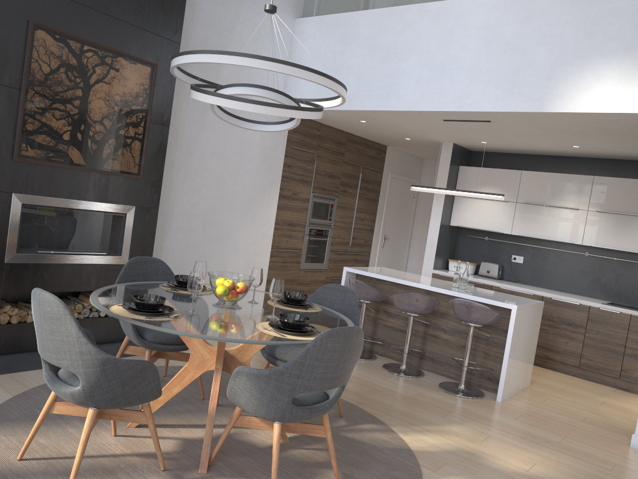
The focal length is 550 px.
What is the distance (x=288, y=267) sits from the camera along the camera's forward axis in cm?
699

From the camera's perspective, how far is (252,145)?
6.18 m

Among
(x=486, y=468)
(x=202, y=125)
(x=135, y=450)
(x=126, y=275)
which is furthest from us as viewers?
(x=202, y=125)

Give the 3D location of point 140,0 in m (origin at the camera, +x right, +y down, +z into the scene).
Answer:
(-1.46, -1.95, 4.53)

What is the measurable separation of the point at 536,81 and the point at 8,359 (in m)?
4.72

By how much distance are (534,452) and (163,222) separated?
12.4ft

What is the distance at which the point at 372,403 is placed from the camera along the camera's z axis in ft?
14.0

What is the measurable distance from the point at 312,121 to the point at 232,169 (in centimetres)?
145

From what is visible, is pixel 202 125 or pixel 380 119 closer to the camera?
pixel 202 125

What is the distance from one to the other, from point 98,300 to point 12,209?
1607 millimetres

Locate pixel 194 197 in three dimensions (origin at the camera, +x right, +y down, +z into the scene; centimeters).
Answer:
(-127, -43, 567)

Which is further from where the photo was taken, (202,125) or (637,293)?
(637,293)

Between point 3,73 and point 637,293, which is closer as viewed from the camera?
point 3,73

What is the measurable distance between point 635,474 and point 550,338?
2704 millimetres

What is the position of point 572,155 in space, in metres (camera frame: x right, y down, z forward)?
(3.06, -1.01, 6.68)

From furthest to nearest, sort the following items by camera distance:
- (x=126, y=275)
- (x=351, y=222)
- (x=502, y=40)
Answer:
(x=351, y=222)
(x=502, y=40)
(x=126, y=275)

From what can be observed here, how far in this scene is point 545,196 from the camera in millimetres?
6622

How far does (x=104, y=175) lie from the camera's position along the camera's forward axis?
452 centimetres

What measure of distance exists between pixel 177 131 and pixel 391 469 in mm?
3713

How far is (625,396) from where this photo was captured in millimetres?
5563

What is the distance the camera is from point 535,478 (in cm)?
335

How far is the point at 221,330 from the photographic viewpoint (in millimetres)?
2647

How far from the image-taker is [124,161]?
4.62m
